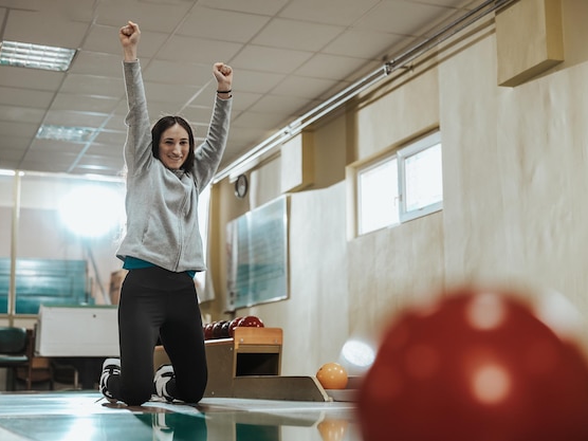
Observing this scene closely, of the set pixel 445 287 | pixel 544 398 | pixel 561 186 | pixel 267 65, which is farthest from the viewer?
pixel 267 65

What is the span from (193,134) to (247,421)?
158 cm

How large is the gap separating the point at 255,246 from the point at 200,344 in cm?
615

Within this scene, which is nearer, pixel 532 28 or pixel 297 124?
pixel 532 28

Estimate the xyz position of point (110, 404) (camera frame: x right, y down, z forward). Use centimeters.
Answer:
(-85, 86, 387)

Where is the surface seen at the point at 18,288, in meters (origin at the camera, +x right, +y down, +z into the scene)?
(-3.71, 0.91, 11.23)

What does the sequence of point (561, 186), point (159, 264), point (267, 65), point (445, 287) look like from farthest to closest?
1. point (267, 65)
2. point (445, 287)
3. point (561, 186)
4. point (159, 264)

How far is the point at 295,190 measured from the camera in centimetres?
877

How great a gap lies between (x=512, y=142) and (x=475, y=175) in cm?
43

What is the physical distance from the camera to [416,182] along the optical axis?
270 inches

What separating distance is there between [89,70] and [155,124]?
4063 mm

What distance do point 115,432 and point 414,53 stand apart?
4.98 m

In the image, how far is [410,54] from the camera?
6584 mm

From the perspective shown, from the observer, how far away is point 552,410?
2.94ft

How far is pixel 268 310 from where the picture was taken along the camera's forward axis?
9285 mm

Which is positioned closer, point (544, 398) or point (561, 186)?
point (544, 398)

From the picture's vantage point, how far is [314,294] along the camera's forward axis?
8.22m

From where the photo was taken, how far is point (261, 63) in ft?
24.0

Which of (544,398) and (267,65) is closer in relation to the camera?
(544,398)

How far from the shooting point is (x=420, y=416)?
91cm

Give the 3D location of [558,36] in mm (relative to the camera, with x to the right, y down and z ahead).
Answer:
(1633, -1134, 5099)

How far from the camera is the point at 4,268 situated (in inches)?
441

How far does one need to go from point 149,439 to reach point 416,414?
44.9 inches
